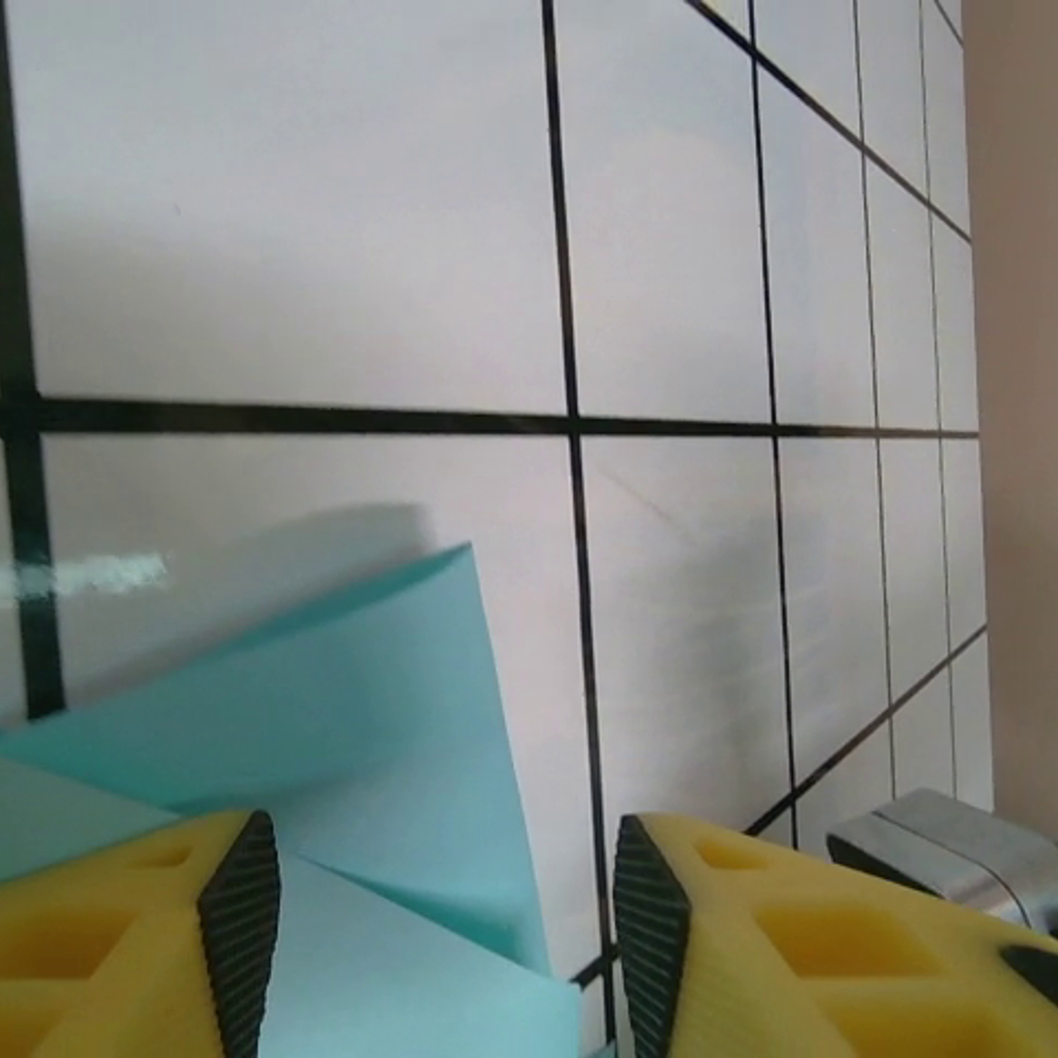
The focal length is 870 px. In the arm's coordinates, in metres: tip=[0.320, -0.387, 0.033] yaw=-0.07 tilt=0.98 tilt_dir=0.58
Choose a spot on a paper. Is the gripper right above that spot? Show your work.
Paper: pixel (373, 706)
Spot straight below the gripper: (296, 814)
Gap right in the image ≈ 0.013 m
Gap up in the image ≈ 0.012 m
Image right, in the arm's axes = (cos(yaw), sin(yaw)) = (cos(-0.07), sin(-0.07)) = (0.998, -0.070)
Image up, in the arm's axes = (-sin(yaw), cos(yaw)) = (0.070, 0.998)
Move = gap right · image right + gap up · image up = 0.013 · (0.998, -0.070) + 0.012 · (0.070, 0.998) = (0.014, 0.011) m
Target = tip + move = (0.320, -0.387) + (0.014, 0.011) = (0.334, -0.376) m
Distance to move = √(0.014² + 0.011²) = 0.018 m
Lined up (within 0.02 m)? 0.018 < 0.02, so yes
